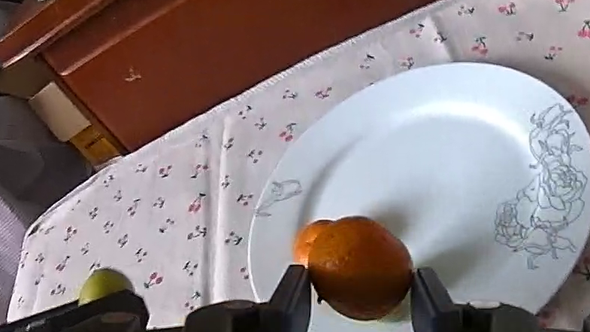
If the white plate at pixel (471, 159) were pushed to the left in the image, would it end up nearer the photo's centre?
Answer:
yes
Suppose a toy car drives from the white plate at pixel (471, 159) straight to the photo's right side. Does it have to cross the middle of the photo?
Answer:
no
